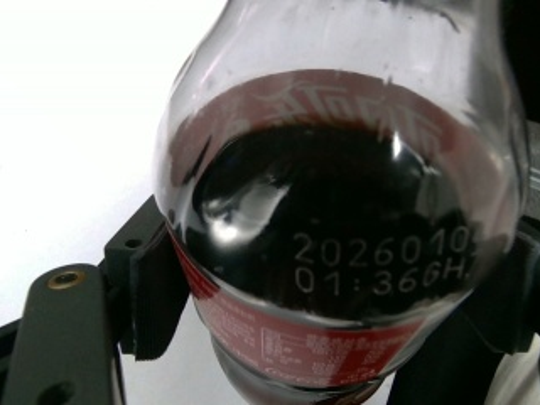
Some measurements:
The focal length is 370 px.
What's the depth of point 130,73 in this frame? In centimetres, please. Approximately 30.9 cm.
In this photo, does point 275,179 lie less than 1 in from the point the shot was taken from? no
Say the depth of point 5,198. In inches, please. Around 8.9 in.
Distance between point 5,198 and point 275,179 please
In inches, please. Best guess: 9.1 in.
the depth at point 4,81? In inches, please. That's 11.7 in.
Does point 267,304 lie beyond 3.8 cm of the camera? yes
